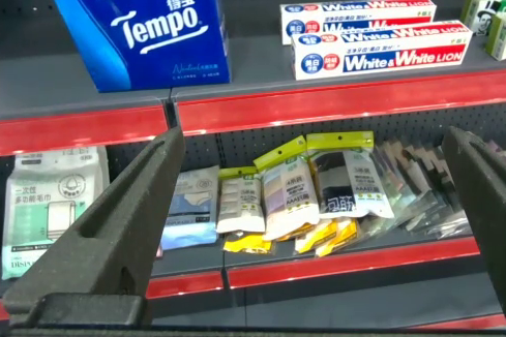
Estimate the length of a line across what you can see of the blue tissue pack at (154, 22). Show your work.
True span ~ 16.1 cm
Endpoints: (68, 28), (222, 18)
Apparent span = sqrt((222 - 68)**2 + (28 - 18)**2) = 154 px
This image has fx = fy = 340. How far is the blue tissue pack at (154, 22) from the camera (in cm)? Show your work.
Distance = focal length * true span / apparent span = 340 * 16.1 / 154 = 35.5 cm
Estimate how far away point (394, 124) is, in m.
0.836
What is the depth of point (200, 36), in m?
0.366
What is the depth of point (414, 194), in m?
0.719
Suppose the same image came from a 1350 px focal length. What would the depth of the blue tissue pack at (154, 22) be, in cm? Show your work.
Distance = focal length * true span / apparent span = 1350 * 16.1 / 154 = 141.1 cm
